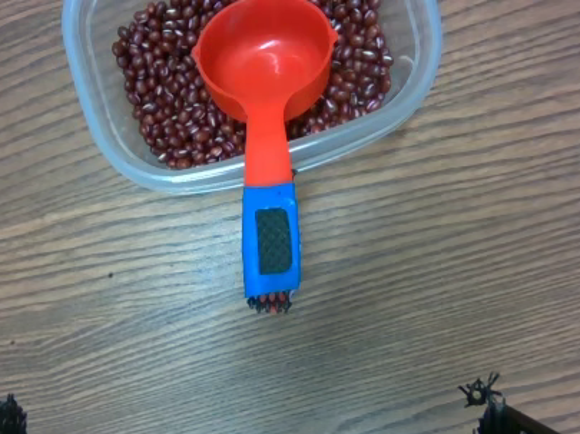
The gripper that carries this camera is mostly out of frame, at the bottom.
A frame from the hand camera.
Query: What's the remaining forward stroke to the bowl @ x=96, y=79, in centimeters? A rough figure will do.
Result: 15 centimeters
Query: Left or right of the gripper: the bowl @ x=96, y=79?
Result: left
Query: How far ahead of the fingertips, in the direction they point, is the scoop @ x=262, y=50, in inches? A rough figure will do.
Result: 8 inches
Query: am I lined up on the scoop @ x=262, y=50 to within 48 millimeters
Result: nope
